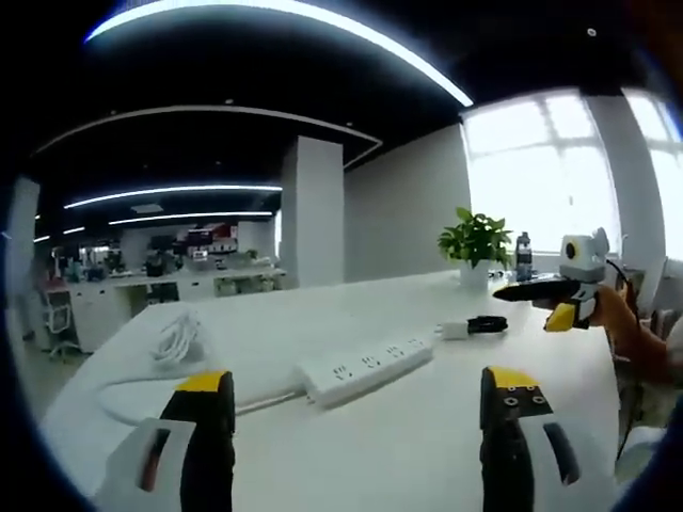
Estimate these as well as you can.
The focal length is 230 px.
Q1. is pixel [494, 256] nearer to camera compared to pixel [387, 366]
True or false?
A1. False.

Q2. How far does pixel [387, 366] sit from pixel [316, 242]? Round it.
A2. Approximately 272 cm.

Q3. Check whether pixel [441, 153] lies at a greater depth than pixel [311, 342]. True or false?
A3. True.

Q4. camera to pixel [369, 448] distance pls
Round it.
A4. Approximately 16 cm.

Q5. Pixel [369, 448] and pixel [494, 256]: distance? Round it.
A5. Approximately 95 cm.

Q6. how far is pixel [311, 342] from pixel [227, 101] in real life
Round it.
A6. Approximately 297 cm.

